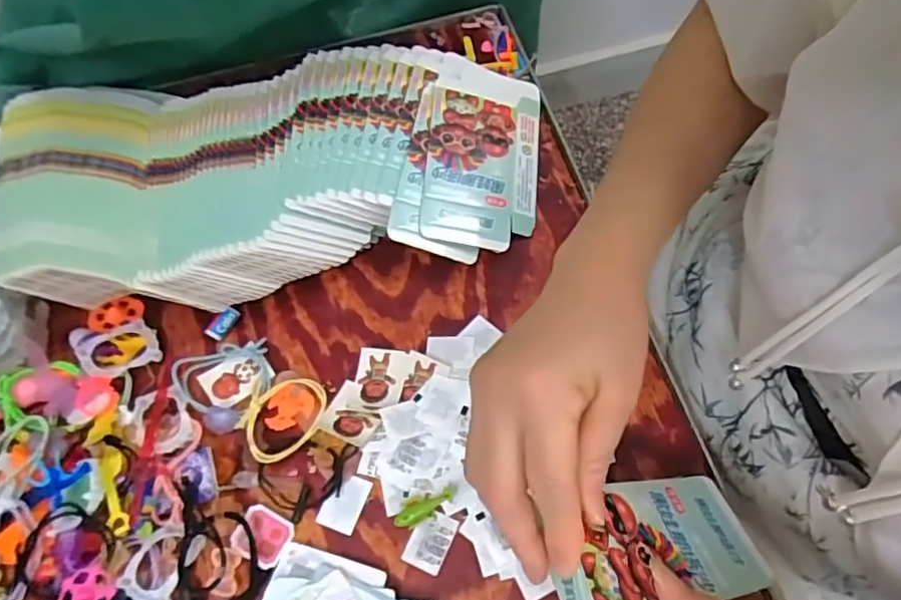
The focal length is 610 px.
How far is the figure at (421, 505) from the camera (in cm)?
36.6
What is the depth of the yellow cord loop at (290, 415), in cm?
38.3
